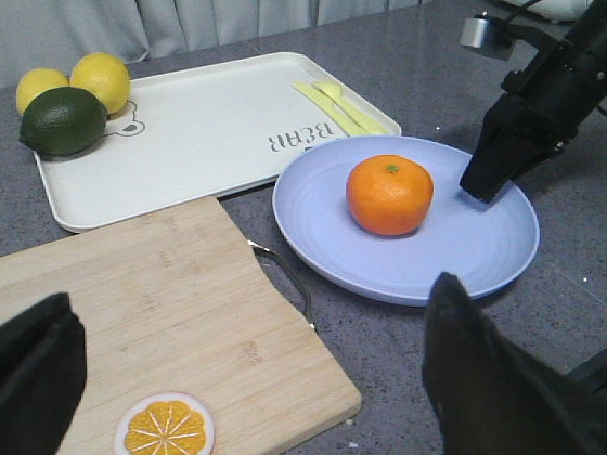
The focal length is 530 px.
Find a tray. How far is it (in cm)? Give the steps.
Pixel: (197, 132)
Endpoints: (40, 173), (310, 104)
Size in the image = sqrt((310 - 40)^2 + (173 - 104)^2) = 279 px
Actual size ≈ 32.3 cm
Distance = focal length * actual size / size in the image = 530 * 32.3 / 279 = 61.4 cm
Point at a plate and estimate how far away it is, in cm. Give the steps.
Pixel: (475, 241)
Endpoints: (274, 190), (536, 250)
Size in the image = sqrt((536 - 274)^2 + (250 - 190)^2) = 269 px
Actual size ≈ 21.9 cm
Distance = focal length * actual size / size in the image = 530 * 21.9 / 269 = 43.1 cm
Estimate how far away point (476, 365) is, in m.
0.09
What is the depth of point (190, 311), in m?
0.39
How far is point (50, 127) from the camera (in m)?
0.53
